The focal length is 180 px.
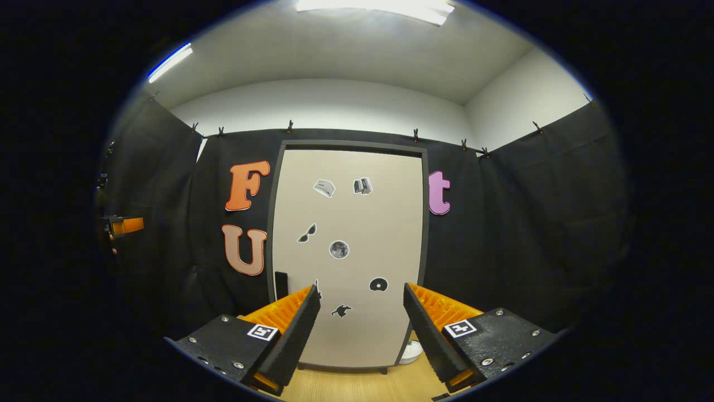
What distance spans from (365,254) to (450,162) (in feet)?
2.090

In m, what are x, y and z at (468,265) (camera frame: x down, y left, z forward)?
(0.285, -0.460, 0.607)

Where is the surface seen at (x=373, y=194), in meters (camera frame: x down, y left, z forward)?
(-0.019, -0.023, 0.266)

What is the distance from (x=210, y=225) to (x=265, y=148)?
1.333ft

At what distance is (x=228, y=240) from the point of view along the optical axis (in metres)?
0.519

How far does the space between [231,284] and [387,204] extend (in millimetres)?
658

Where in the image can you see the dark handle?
(281,285)

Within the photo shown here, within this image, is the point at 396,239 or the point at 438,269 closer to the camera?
the point at 396,239

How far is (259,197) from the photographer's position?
22.83 inches

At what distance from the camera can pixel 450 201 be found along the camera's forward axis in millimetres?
635

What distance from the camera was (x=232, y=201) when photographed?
553 mm

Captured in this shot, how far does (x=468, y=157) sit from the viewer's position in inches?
27.61

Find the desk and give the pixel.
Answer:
[357, 385]

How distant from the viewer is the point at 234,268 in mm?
505

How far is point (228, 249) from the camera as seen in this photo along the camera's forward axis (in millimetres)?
515

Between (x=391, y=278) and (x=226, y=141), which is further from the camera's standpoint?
(x=226, y=141)

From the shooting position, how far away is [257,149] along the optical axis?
59.8 cm

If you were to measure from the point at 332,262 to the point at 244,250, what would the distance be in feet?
1.557
